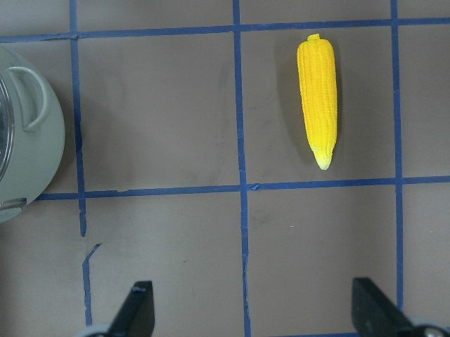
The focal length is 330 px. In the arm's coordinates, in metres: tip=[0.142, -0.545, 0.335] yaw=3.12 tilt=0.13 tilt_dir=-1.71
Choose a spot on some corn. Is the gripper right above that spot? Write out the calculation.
Corn: pixel (314, 53)
Where the gripper would land: (233, 212)
Gap right in the picture ≈ 0.112 m
Gap up in the picture ≈ 0.219 m
Picture right, in the arm's axes = (cos(yaw), sin(yaw)) = (cos(3.12), sin(3.12)) = (-1.000, 0.022)
Picture up, in the arm's axes = (-sin(yaw), cos(yaw)) = (-0.022, -1.000)
Move = gap right × picture right + gap up × picture up = 0.112 × (-1.000, 0.022) + 0.219 × (-0.022, -1.000) = (-0.117, -0.217) m
Goal = tip + move = (0.142, -0.545) + (-0.117, -0.217) = (0.025, -0.762) m
Length of the move = √((-0.117)² + (-0.217)²) = 0.247 m
Lined up (within 0.02 m)? 0.247 ≥ 0.02, so no
